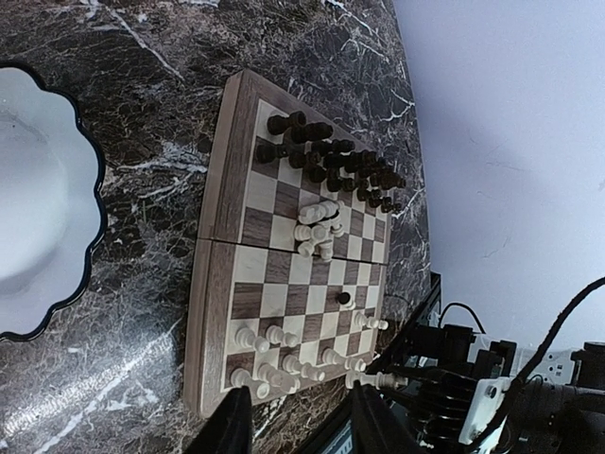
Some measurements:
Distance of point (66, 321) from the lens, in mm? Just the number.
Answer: 169
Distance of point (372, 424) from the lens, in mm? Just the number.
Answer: 67
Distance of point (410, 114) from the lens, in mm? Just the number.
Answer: 580
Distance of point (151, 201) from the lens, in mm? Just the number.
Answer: 216
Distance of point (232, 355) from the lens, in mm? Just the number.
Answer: 243
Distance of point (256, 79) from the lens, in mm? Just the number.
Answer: 252
